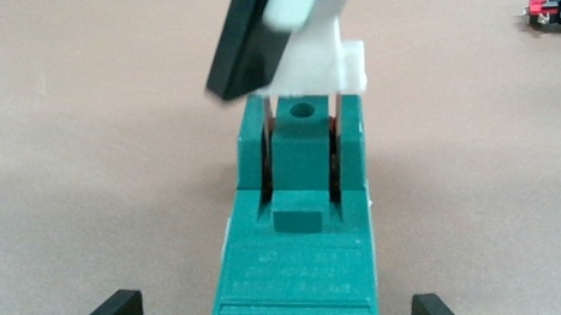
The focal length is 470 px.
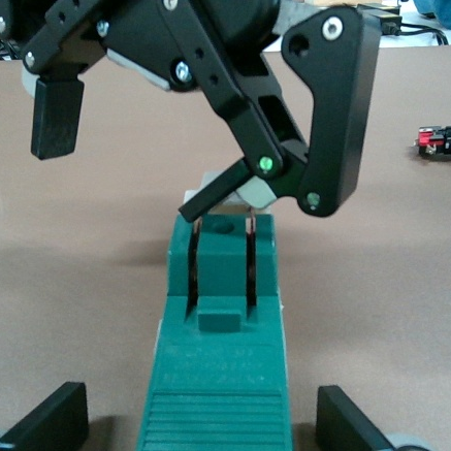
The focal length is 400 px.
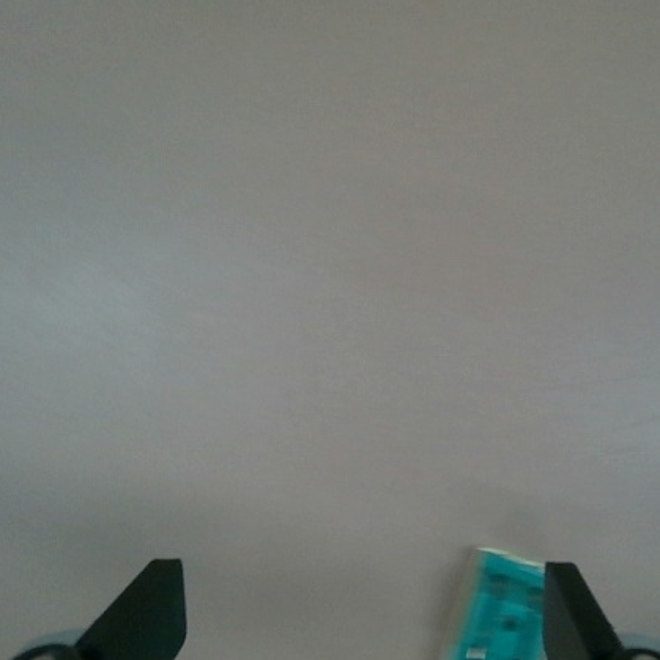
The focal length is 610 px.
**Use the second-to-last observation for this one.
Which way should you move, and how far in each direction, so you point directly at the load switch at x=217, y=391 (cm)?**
Right 0.7 cm; up 2.4 cm.

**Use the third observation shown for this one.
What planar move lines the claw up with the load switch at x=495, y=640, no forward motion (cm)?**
Right 5.9 cm; down 9.6 cm.

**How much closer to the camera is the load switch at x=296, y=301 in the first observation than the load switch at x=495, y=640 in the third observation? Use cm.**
20.1 cm.

